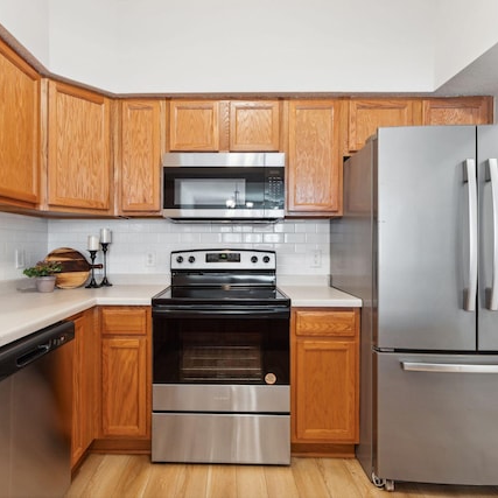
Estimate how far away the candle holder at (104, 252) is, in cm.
272.2
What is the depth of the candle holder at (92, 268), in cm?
266.2
